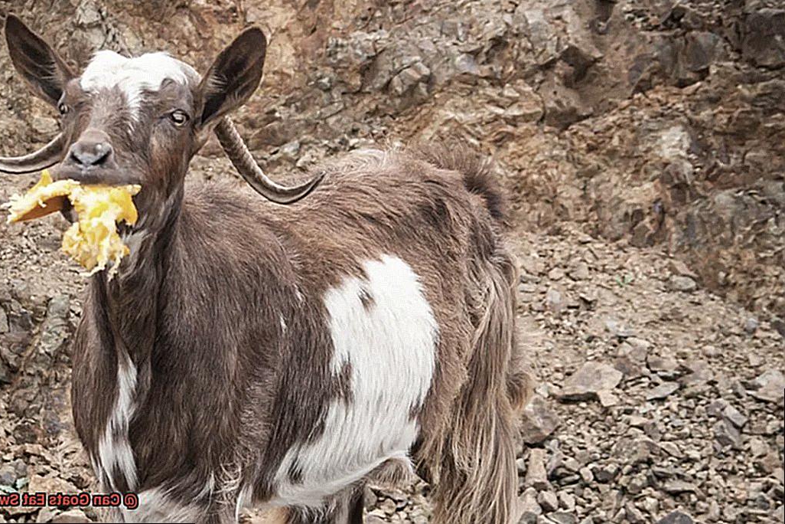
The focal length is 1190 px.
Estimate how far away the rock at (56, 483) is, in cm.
569.1
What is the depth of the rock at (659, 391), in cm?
697.7
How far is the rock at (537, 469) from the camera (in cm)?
645.3
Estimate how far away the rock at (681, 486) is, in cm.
648.4
